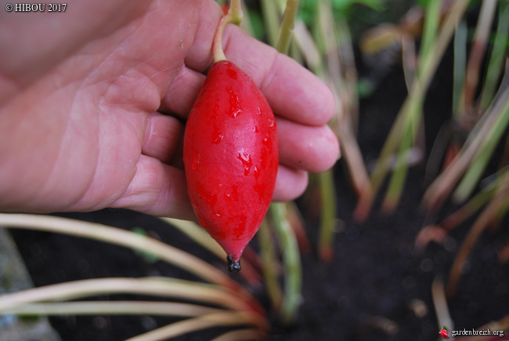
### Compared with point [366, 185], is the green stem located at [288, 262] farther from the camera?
no

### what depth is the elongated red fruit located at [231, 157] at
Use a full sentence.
From where the picture was taken, the elongated red fruit located at [231, 157] is about 22.3 centimeters away.

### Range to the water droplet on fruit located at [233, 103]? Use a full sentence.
In camera coordinates, the water droplet on fruit located at [233, 103] has a depth of 22.7 centimeters.

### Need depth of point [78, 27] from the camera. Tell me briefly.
Looking through the camera, point [78, 27] is about 20.4 centimeters away.

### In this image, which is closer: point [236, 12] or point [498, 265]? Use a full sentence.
Of point [236, 12] and point [498, 265], nearest the camera position is point [236, 12].

